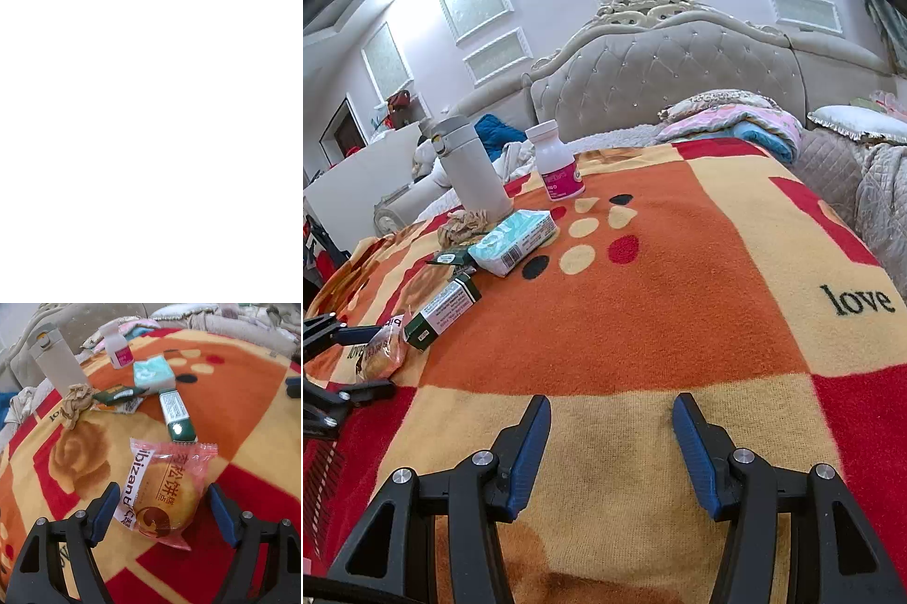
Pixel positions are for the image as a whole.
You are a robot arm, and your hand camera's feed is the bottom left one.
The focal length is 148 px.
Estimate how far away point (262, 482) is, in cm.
10.7
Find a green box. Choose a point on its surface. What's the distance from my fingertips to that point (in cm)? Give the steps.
Where the fingertips would meet: at (163, 487), depth ≈ 13.1 cm
Green box: at (177, 415), depth ≈ 12.8 cm
Ahead = object depth - fingertip depth = 12.8 - 13.1 = -0.3 cm
Right of the fingertips ≈ 1.3 cm
Down from the fingertips ≈ -6.5 cm
Straight-line distance = √(ahead² + right² + down²) = √((-0.3)² + 1.3² + (-6.5)²) = 6.6 cm
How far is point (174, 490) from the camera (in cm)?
9.6
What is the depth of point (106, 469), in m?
0.147
